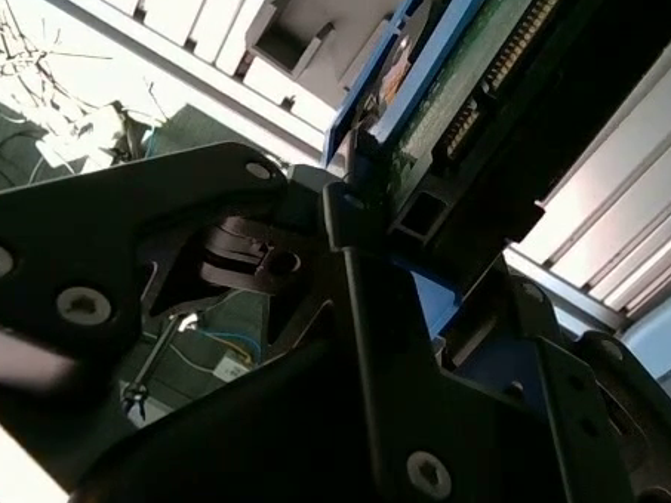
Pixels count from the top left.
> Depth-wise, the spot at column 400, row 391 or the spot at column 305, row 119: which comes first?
the spot at column 400, row 391
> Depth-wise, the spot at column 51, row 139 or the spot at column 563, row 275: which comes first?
the spot at column 563, row 275
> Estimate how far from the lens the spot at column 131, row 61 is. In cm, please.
roughly 43.2 cm
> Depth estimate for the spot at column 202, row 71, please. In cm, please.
roughly 42.6 cm
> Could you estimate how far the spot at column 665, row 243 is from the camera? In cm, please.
roughly 44.1 cm
